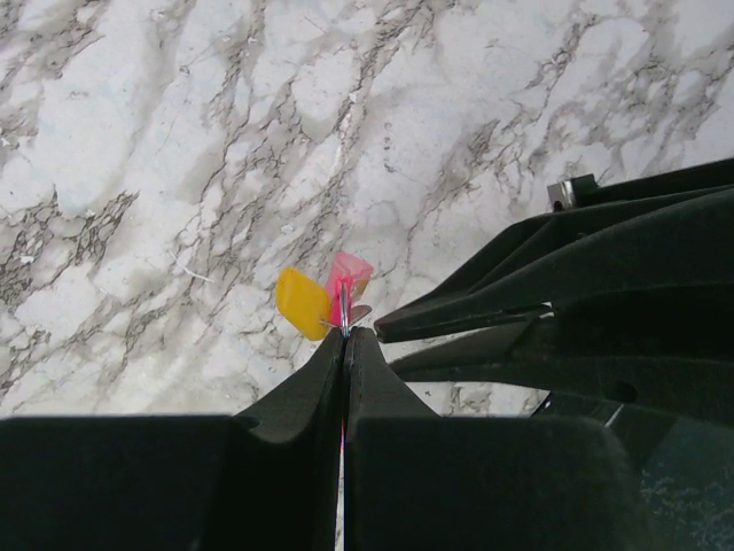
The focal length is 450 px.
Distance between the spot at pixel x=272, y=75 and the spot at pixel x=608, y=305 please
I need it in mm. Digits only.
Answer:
318
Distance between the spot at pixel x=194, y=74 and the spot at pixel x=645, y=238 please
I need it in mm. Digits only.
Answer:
348
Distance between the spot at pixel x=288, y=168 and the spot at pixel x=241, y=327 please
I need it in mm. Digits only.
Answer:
134
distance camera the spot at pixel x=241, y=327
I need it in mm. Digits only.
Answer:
360
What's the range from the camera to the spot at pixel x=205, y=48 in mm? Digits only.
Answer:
350
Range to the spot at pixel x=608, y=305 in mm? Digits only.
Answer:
144
